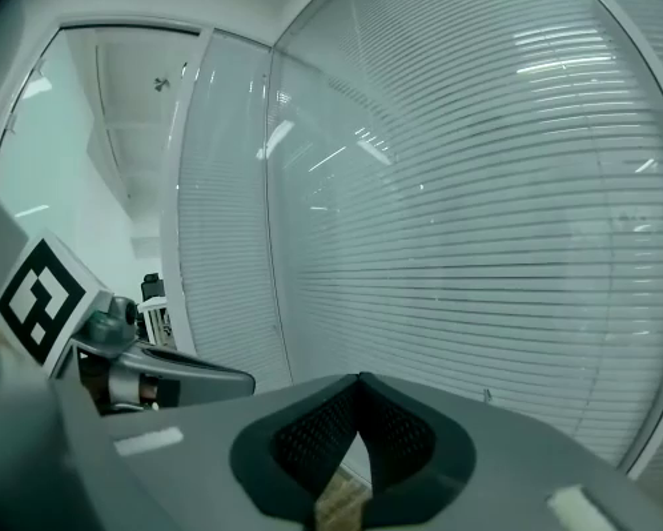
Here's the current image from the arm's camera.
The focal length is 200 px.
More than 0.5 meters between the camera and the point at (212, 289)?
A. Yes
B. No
A
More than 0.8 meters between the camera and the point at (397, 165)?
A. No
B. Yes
A
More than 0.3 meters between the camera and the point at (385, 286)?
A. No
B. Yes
B
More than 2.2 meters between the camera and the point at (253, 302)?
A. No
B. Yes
A
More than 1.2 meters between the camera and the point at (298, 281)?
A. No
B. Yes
A
